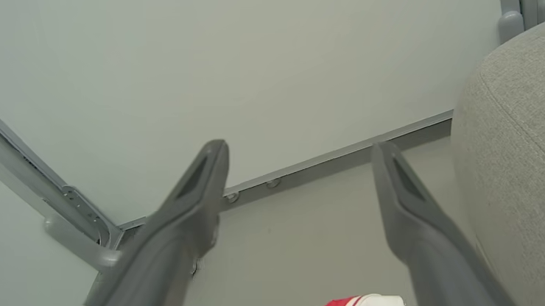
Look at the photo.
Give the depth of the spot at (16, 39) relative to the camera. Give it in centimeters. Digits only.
62.1
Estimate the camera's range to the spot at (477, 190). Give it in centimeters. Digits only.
34.8
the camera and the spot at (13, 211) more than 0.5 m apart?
Yes
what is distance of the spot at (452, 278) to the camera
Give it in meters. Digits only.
0.067
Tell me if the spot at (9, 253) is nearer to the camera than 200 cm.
Yes
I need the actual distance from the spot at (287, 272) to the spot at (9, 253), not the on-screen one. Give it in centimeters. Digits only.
49.0
